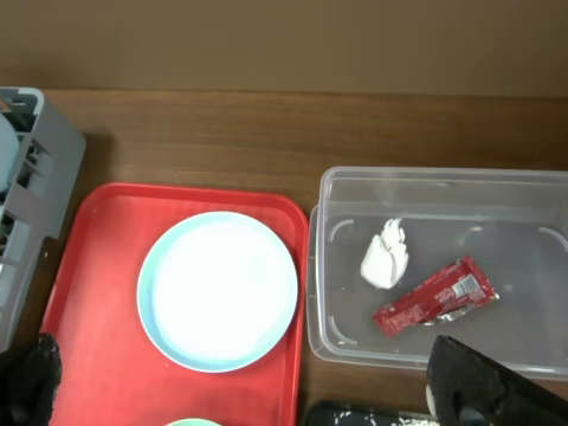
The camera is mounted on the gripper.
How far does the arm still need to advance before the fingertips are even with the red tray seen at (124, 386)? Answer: about 23.3 cm
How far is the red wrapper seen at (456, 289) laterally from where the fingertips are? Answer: right by 22.9 cm
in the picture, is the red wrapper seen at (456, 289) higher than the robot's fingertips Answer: yes
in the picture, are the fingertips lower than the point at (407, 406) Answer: no
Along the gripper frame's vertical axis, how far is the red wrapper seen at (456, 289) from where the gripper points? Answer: down by 17.8 cm
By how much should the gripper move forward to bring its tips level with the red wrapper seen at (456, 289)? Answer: about 27.3 cm
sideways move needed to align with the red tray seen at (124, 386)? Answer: left by 13.4 cm
